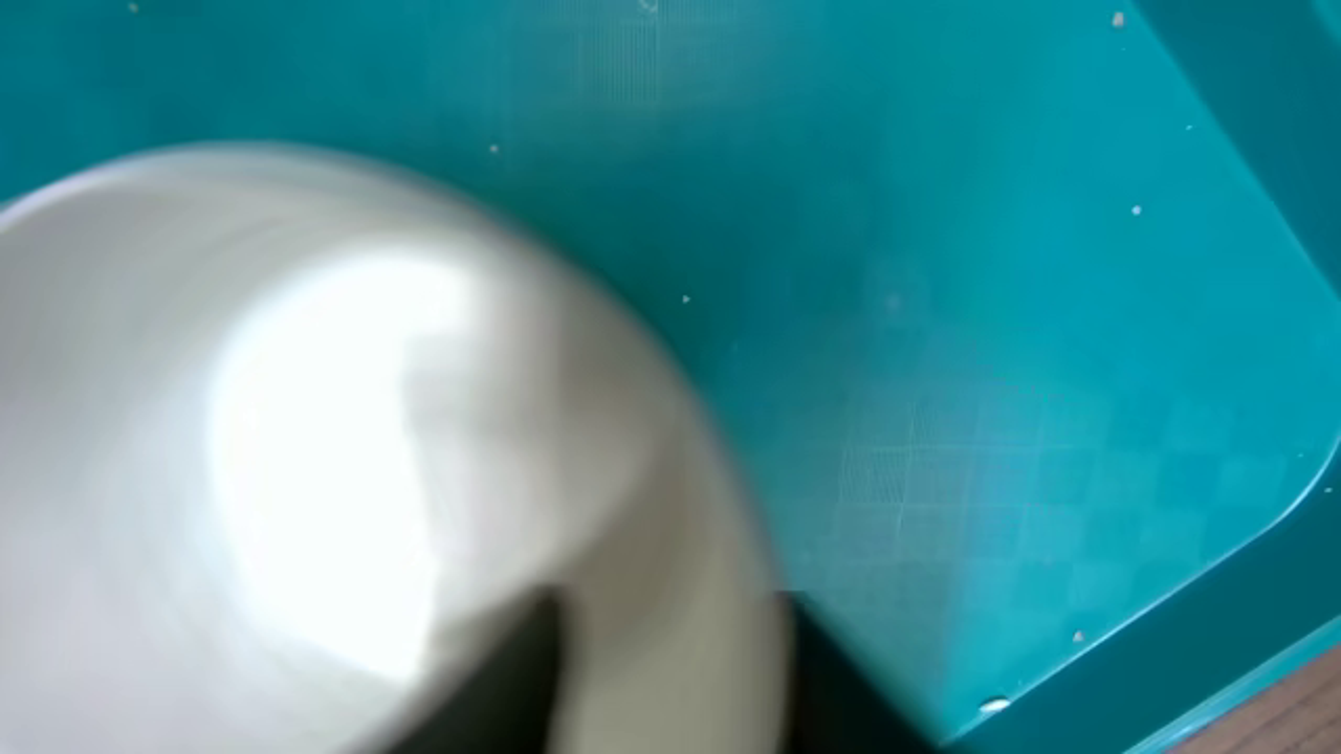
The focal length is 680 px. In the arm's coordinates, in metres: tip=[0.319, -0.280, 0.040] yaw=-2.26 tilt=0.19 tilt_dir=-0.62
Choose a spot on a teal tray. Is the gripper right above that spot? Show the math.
Teal tray: pixel (937, 208)
Spot straight below the gripper: (669, 521)
Gap right in the picture ≈ 0.047 m
Gap up in the picture ≈ 0.055 m
Picture right, in the arm's axes = (cos(yaw), sin(yaw)) = (cos(-2.26), sin(-2.26)) = (-0.636, -0.772)
Picture up, in the arm's axes = (-sin(yaw), cos(yaw)) = (0.772, -0.636)
Move = gap right · picture right + gap up · picture up = 0.047 · (-0.636, -0.772) + 0.055 · (0.772, -0.636) = (0.013, -0.071) m
New position = tip + move = (0.319, -0.280) + (0.013, -0.071) = (0.332, -0.351) m
Distance to move = √(0.013² + (-0.071)²) = 0.072 m
Lined up (within 0.02 m)? 0.072 ≥ 0.02, so no
